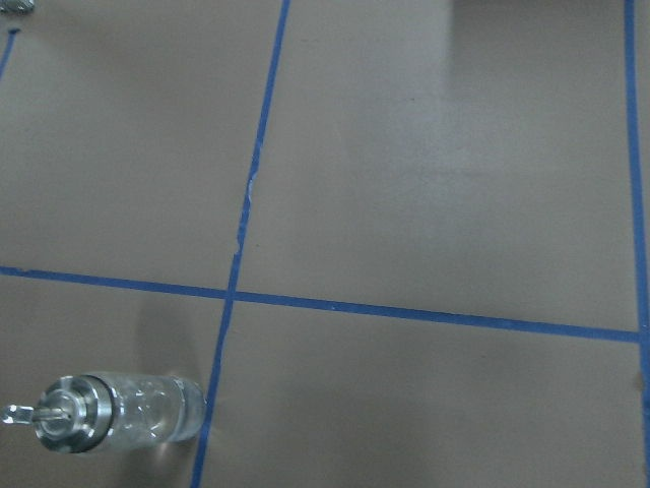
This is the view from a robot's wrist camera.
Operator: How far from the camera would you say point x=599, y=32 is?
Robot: 0.520 meters
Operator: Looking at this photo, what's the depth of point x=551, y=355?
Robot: 0.435 meters
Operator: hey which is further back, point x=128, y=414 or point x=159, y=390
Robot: point x=159, y=390
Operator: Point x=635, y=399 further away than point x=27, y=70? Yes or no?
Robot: no
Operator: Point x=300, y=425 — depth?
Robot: 0.453 meters
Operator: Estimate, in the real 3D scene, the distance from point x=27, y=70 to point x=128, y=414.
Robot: 0.536 meters
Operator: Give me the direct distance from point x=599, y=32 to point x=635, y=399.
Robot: 0.389 meters
